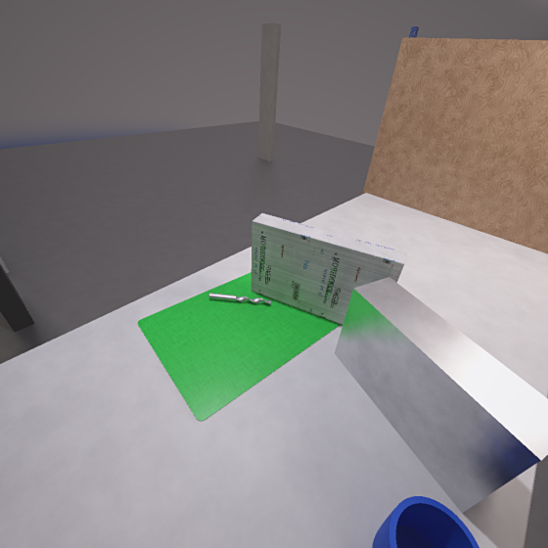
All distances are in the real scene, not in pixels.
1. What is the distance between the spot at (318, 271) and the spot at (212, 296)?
7.6 in
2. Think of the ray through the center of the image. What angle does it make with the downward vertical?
53 deg
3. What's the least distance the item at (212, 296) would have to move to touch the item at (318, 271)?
0.4 in
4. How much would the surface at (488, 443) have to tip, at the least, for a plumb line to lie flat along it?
0 deg
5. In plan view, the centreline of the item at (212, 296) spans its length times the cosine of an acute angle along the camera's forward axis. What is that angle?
88 deg
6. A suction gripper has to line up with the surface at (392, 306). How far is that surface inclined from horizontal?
0 deg
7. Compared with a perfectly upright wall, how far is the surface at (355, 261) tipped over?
0 deg
